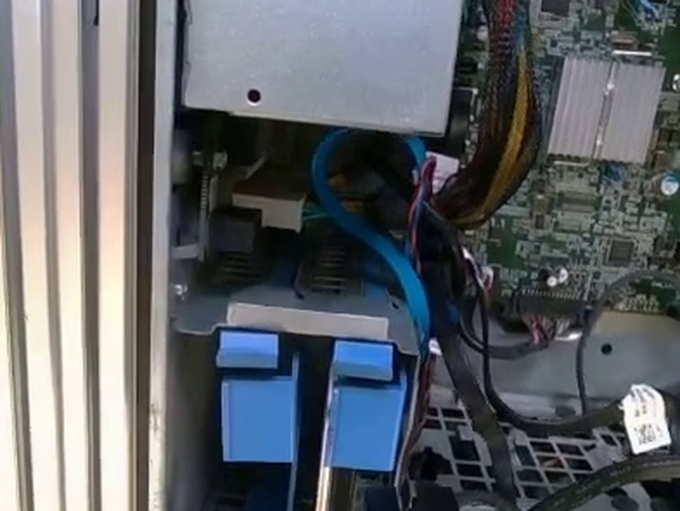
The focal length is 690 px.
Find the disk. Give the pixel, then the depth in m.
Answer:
(329, 499), 0.206 m

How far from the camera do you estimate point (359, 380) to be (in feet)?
0.64

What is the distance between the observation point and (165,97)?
0.521 feet

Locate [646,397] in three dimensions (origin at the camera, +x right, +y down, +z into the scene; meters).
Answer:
(0.107, 0.050, 0.235)

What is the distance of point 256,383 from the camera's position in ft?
0.62

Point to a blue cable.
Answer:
(398, 265)

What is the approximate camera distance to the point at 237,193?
23.0 cm

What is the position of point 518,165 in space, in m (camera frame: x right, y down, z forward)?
(0.061, -0.030, 0.234)

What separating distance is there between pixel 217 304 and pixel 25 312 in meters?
0.20

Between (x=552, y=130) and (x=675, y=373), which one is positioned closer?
(x=552, y=130)

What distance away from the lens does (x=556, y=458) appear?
30.6 centimetres

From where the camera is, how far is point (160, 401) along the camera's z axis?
179 millimetres

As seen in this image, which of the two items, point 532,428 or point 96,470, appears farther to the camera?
point 96,470

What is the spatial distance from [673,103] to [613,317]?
0.10 meters

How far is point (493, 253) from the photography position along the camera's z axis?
1.048ft

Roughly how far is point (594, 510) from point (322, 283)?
0.15m

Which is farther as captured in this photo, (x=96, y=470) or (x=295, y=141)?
(x=96, y=470)

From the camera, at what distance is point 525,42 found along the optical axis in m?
0.22

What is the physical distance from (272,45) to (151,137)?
1.39 inches
